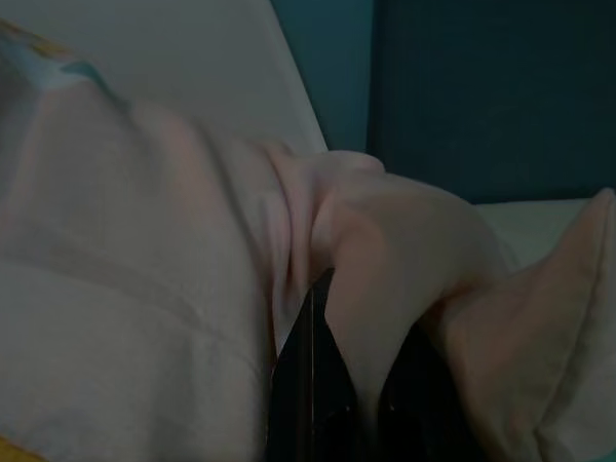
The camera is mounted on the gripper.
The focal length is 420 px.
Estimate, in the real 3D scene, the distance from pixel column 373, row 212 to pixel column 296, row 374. About 41 mm apart.
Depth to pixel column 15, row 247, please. Depth: 88 mm.
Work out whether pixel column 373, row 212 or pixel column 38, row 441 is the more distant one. Pixel column 373, row 212 is farther.
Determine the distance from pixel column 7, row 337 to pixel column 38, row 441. My estimate is 20 mm.
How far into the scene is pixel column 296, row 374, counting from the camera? I'd estimate 67 mm.
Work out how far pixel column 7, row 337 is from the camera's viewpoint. It's about 77 mm away.
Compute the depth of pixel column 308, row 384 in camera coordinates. I'd estimate 65 mm.
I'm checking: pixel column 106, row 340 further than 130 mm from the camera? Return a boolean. False
